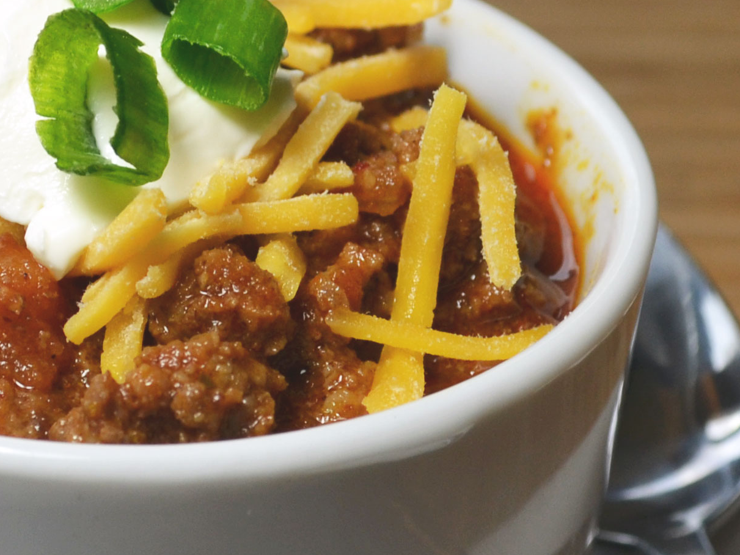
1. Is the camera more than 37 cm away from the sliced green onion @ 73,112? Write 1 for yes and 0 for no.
0
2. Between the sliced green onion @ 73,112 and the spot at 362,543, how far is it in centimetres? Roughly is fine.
5 cm
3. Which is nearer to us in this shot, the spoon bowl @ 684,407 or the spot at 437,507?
the spot at 437,507
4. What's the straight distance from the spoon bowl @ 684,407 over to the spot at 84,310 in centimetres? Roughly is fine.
12 cm
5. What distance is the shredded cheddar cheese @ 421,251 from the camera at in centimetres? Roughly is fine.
24 cm
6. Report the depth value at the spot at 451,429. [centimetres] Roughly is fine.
21 cm
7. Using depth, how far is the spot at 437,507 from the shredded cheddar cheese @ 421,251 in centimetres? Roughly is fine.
3 cm
